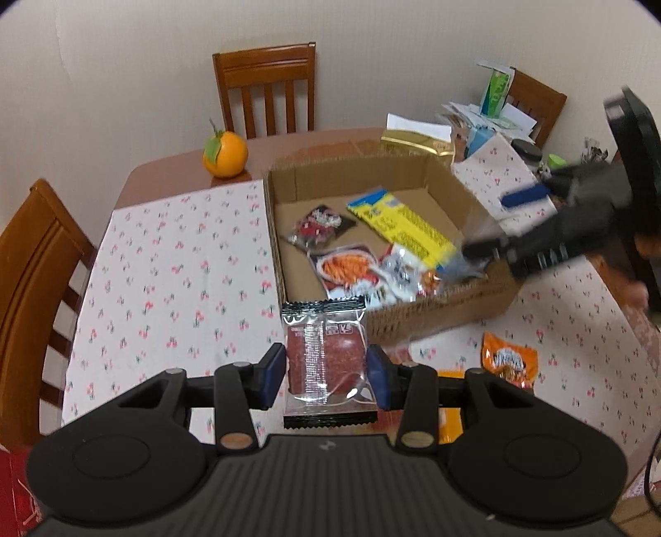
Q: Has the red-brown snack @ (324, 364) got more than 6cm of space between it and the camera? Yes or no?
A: Yes
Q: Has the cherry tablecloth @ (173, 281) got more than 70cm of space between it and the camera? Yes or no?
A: No
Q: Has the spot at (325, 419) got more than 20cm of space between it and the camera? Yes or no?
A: No
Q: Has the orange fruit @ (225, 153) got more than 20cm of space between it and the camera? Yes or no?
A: Yes
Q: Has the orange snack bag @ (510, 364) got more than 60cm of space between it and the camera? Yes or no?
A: No
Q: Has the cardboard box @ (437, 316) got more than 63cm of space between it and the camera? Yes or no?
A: No
